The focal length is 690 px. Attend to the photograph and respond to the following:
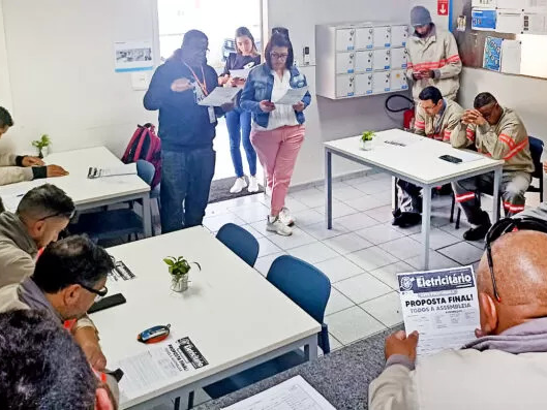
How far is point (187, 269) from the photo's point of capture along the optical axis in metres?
3.23

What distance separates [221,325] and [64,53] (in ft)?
11.8

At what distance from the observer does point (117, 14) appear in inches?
229

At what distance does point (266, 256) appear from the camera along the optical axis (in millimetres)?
5589

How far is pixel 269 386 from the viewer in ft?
6.75

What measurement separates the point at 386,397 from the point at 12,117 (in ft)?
15.8

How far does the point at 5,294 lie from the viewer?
8.25 ft

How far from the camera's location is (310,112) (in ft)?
23.3

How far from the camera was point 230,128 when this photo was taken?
7.05 meters

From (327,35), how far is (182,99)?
7.00ft

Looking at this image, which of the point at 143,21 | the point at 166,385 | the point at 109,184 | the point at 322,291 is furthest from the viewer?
the point at 143,21

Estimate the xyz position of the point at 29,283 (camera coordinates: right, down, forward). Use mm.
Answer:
(-877, 283, 2546)

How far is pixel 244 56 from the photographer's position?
21.8 feet

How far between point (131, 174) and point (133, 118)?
113 cm

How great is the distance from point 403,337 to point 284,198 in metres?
4.39

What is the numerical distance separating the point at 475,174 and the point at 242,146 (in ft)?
9.63

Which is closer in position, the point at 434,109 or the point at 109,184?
the point at 109,184

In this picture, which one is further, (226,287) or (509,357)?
(226,287)

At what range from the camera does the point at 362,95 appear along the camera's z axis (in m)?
7.07

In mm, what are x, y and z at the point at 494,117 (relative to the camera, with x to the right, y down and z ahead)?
(1747, -695, 5349)

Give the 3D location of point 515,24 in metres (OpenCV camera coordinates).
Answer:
(2.18, -1.63, 6.08)

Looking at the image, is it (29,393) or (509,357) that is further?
(509,357)

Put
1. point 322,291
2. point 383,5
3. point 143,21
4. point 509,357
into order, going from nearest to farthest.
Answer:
point 509,357 < point 322,291 < point 143,21 < point 383,5
